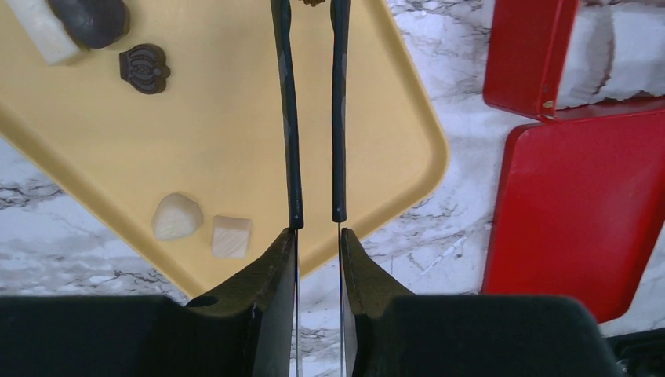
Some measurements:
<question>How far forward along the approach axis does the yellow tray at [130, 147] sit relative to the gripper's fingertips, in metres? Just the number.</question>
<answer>0.076</answer>
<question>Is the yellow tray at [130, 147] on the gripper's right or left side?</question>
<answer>left</answer>
